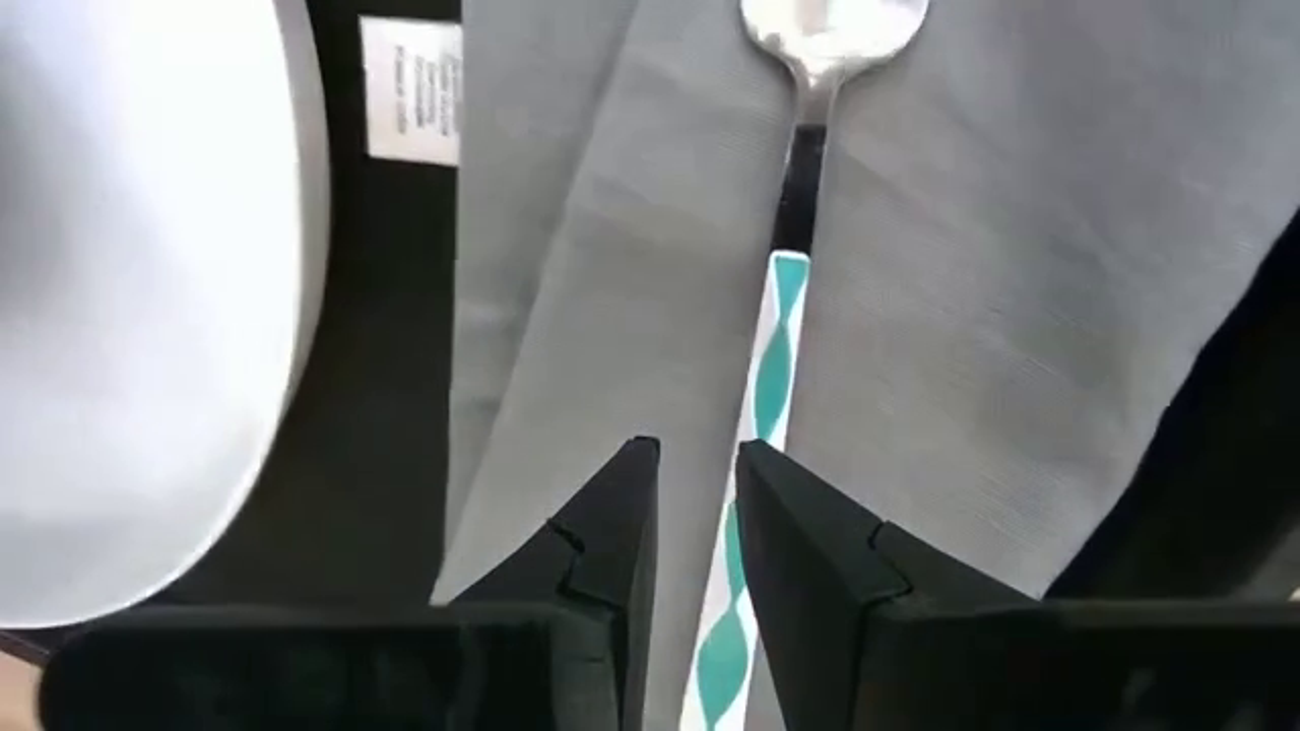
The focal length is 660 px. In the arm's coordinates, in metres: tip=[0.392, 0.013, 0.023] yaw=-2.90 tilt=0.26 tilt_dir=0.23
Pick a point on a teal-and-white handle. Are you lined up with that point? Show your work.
Teal-and-white handle: at (760, 417)
Spot straight below the gripper: (732, 422)
Offset right in the image ~ 0.006 m
Offset up in the image ~ 0.002 m
Image right, in the arm's axes = (cos(yaw), sin(yaw)) = (cos(-2.90), sin(-2.90)) = (-0.971, -0.239)
Image up, in the arm's axes = (-sin(yaw), cos(yaw)) = (0.239, -0.971)
Move = offset right * image right + offset up * image up = 0.006 * (-0.971, -0.239) + 0.002 * (0.239, -0.971) = (-0.005, -0.003) m
New position = tip + move = (0.392, 0.013) + (-0.005, -0.003) = (0.387, 0.010) m
Distance to move = sqrt((-0.005)**2 + (-0.003)**2) = 0.006 m
Lined up (within 0.02 m)? 0.006 < 0.02, so yes
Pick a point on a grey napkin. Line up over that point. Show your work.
Grey napkin: at (1063, 185)
Spot straight below the gripper: (732, 422)
Offset right in the image ~ 0.051 m
Offset up in the image ~ 0.046 m
Image right, in the arm's axes = (cos(yaw), sin(yaw)) = (cos(-2.90), sin(-2.90)) = (-0.971, -0.239)
Image up, in the arm's axes = (-sin(yaw), cos(yaw)) = (0.239, -0.971)
Move = offset right * image right + offset up * image up = 0.051 * (-0.971, -0.239) + 0.046 * (0.239, -0.971) = (-0.039, -0.057) m
New position = tip + move = (0.392, 0.013) + (-0.039, -0.057) = (0.353, -0.044) m
Distance to move = sqrt((-0.039)**2 + (-0.057)**2) = 0.069 m
Lined up to begin with (within 0.02 m)? 0.069 >= 0.02, so no
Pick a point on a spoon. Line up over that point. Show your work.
Spoon: at (827, 37)
Spot straight below the gripper: (732, 422)
Offset right in the image ~ 0.012 m
Offset up in the image ~ 0.068 m
Image right, in the arm's axes = (cos(yaw), sin(yaw)) = (cos(-2.90), sin(-2.90)) = (-0.971, -0.239)
Image up, in the arm's axes = (-sin(yaw), cos(yaw)) = (0.239, -0.971)
Move = offset right * image right + offset up * image up = 0.012 * (-0.971, -0.239) + 0.068 * (0.239, -0.971) = (0.005, -0.069) m
New position = tip + move = (0.392, 0.013) + (0.005, -0.069) = (0.397, -0.056) m
Distance to move = sqrt(0.005**2 + (-0.069)**2) = 0.069 m
Lined up to begin with (within 0.02 m)? 0.069 >= 0.02, so no
